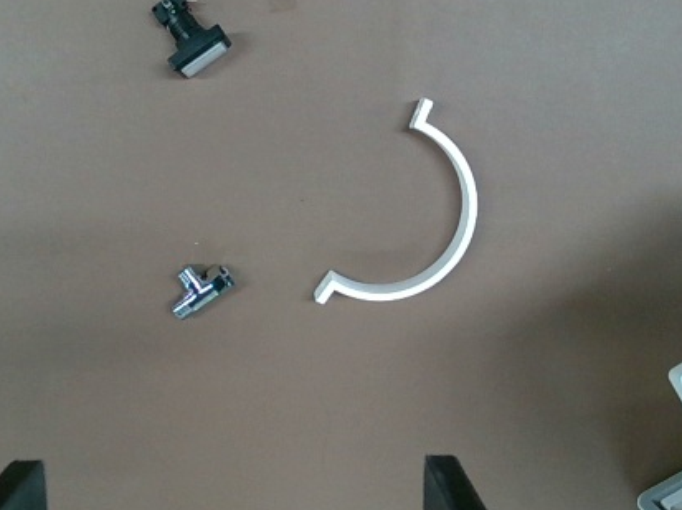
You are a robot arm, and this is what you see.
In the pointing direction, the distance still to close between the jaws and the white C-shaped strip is 388 millimeters.
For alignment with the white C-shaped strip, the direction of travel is right.
